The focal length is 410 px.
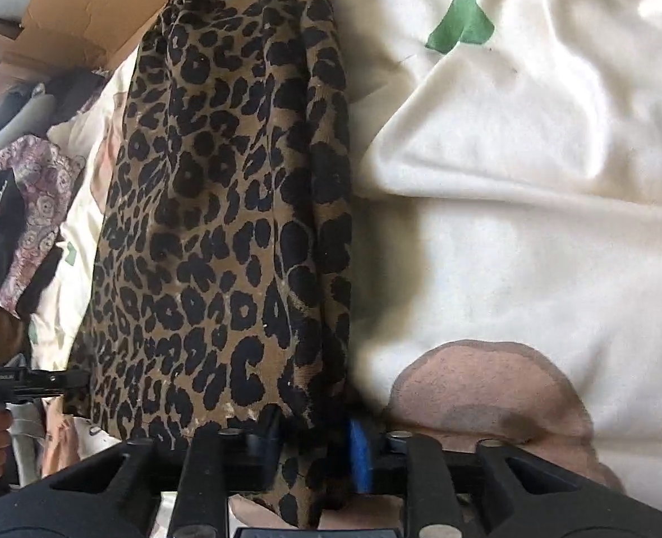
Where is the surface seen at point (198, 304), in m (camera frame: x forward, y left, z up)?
(0.194, 0.064, -0.017)

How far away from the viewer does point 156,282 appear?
0.750 ft

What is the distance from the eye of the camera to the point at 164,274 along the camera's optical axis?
22.3 centimetres

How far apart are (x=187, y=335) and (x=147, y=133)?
16.1cm

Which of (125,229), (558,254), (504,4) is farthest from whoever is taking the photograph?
(125,229)

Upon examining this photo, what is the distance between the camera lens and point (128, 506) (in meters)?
0.058

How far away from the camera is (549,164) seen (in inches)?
4.60

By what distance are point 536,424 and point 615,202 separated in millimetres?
70

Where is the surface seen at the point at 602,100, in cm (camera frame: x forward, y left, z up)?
(10.6, -8.7, 5.7)

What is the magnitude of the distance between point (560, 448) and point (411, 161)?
11.1 cm

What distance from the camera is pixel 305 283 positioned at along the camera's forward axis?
0.131 m

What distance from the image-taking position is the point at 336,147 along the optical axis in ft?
0.472

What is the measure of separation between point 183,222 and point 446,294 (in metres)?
0.144

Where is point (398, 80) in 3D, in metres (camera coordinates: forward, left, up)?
(0.168, -0.029, 0.083)

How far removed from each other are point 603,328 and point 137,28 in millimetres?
789

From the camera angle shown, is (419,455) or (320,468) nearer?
(419,455)

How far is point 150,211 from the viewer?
23.7 centimetres

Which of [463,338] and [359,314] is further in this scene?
[359,314]

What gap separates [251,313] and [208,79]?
13.5cm

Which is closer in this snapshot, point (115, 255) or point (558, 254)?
point (558, 254)

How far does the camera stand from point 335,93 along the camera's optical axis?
5.92 inches

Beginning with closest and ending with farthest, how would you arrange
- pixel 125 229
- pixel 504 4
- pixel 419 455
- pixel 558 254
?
pixel 419 455 → pixel 558 254 → pixel 504 4 → pixel 125 229

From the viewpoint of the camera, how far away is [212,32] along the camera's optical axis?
0.680 feet
